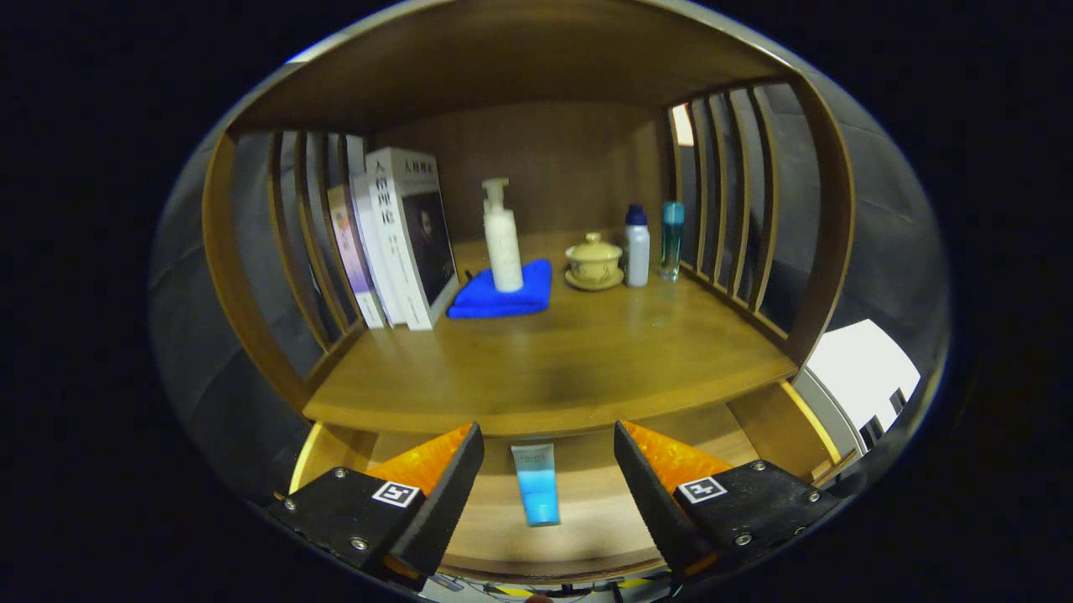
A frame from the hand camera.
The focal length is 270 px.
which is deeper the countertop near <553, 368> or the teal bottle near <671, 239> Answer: The teal bottle
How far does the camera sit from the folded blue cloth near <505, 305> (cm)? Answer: Around 36.1 centimetres
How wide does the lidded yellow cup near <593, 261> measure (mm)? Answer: Around 74 millimetres
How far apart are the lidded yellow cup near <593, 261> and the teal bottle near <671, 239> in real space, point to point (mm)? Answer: Around 147 millimetres
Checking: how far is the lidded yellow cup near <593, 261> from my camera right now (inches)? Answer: Around 14.6 inches
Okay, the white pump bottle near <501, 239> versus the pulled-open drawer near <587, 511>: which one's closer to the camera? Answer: The pulled-open drawer
